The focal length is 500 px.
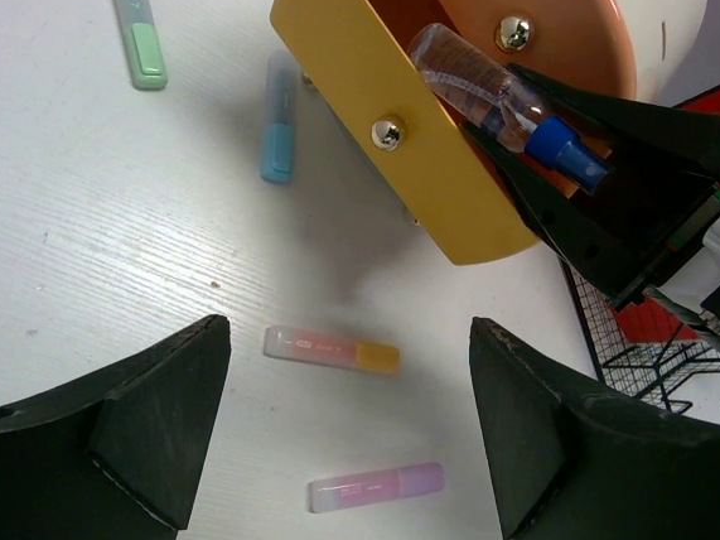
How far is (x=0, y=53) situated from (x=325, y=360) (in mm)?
314

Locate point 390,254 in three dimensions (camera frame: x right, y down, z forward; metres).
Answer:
(0.028, -0.015, 0.459)

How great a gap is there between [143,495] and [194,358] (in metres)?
0.034

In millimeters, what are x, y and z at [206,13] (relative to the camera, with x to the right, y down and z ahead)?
(-129, -215, 414)

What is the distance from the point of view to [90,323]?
332 millimetres

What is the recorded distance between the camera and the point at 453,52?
0.879 feet

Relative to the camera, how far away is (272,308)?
1.297 feet

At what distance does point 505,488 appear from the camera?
0.110 metres

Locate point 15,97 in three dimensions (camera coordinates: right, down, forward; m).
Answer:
(-0.234, -0.117, 0.335)

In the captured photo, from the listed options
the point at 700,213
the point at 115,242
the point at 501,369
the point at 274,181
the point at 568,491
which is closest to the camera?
the point at 568,491

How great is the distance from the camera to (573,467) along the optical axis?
7.4cm

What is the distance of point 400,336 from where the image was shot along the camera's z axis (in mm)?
448

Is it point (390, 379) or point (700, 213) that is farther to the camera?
point (390, 379)

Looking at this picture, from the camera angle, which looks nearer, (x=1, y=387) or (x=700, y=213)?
(x=700, y=213)

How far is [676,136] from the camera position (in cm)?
20.0

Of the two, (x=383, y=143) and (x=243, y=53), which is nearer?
(x=383, y=143)

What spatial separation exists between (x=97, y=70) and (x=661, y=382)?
69.2 centimetres

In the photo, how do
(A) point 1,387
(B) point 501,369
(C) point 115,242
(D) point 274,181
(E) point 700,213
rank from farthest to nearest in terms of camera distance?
(D) point 274,181 → (C) point 115,242 → (A) point 1,387 → (E) point 700,213 → (B) point 501,369

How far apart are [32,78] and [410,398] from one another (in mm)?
381

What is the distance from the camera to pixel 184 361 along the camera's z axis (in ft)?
0.375

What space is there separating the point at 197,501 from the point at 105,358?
0.117 metres

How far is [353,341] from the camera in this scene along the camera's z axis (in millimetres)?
413

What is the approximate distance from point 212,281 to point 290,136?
0.137 meters
